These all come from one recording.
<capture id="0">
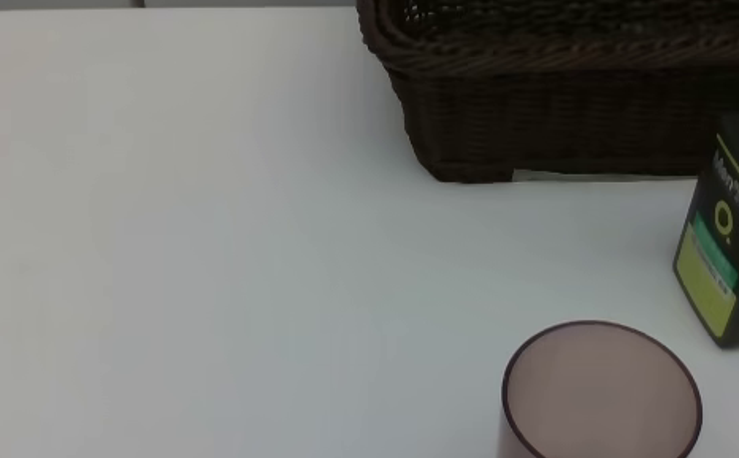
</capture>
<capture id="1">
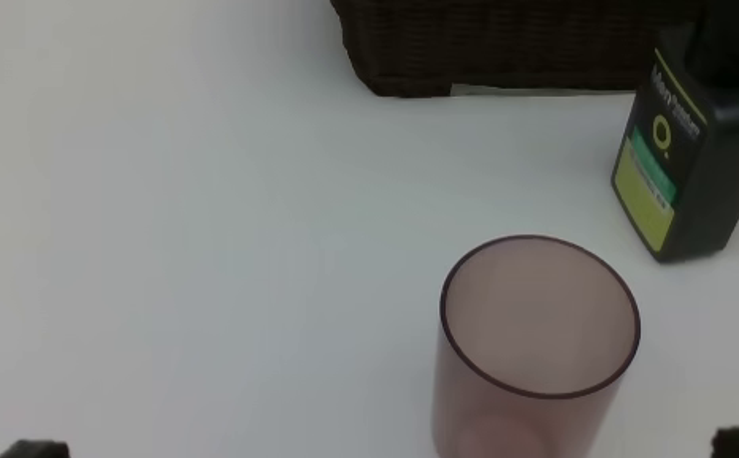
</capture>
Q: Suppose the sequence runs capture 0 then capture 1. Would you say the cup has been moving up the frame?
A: yes
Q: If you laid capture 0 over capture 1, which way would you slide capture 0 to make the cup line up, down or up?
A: up
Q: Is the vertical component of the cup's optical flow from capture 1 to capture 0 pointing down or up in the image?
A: down
